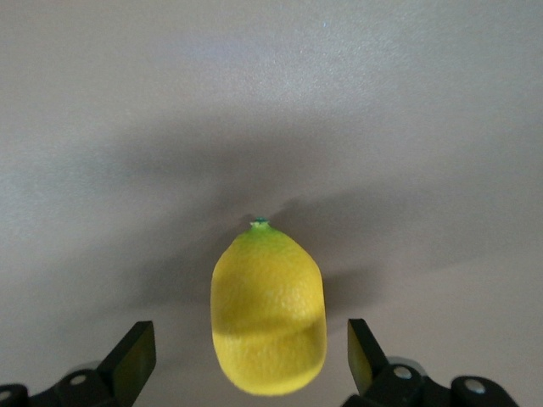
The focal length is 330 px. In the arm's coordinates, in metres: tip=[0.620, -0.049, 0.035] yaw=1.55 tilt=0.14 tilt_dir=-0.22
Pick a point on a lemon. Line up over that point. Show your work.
Lemon: pixel (269, 309)
Going straight down, the gripper lands at: (252, 324)
Error right in the picture ≈ 0.010 m
Error up in the picture ≈ 0.018 m
Picture right, in the arm's axes = (cos(yaw), sin(yaw)) = (cos(1.55), sin(1.55)) = (0.021, 1.000)
Picture up, in the arm's axes = (-sin(yaw), cos(yaw)) = (-1.000, 0.021)
Move = error right × picture right + error up × picture up = 0.010 × (0.021, 1.000) + 0.018 × (-1.000, 0.021) = (-0.018, 0.010) m
Target = tip + move = (0.620, -0.049) + (-0.018, 0.010) = (0.602, -0.039) m
Distance to move = √((-0.018)² + 0.010²) = 0.021 m
Lined up already (within 0.02 m)? 0.021 ≥ 0.02, so no
